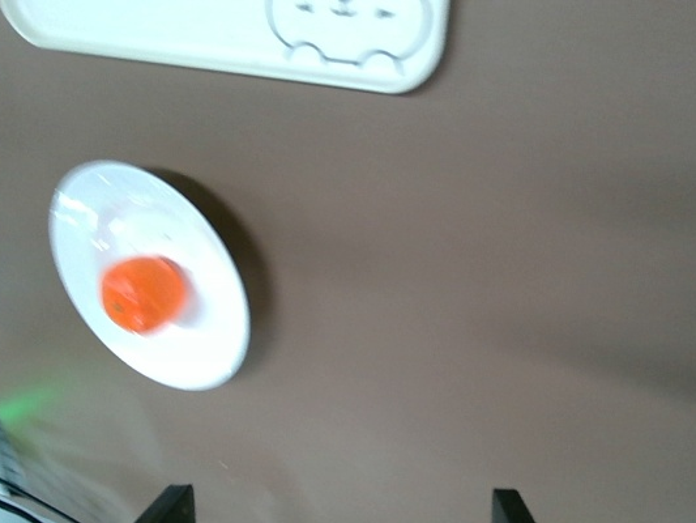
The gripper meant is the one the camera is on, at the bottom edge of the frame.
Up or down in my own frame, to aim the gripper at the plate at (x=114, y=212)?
It's up in the gripper's frame.

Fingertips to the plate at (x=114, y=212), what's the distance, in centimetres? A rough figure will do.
41cm, roughly.

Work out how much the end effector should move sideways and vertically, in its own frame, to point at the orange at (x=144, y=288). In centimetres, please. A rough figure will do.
Move 19cm left and 5cm up.

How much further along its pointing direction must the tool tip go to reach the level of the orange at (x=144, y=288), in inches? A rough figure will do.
It's 11in.

